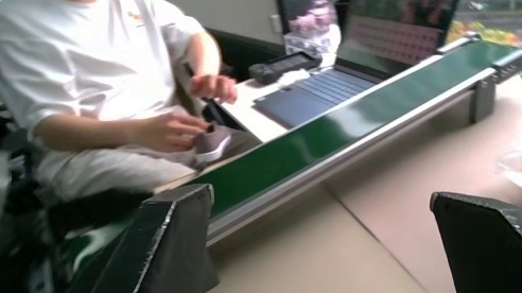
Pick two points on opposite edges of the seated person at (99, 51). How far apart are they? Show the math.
Actual size ≈ 40.7 cm
Endpoints: (12, 89), (185, 15)
Size in the image = √((185 - 12)² + (89 - 15)²) = 188 px
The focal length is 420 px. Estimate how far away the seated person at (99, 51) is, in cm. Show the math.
Distance = focal length × actual size / size in the image = 420 × 40.7 / 188 = 90.9 cm
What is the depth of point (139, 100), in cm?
94.1
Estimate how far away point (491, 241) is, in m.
0.078
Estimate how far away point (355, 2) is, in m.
0.996
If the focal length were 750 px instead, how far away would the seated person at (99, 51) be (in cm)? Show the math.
Distance = focal length × actual size / size in the image = 750 × 40.7 / 188 = 162.4 cm
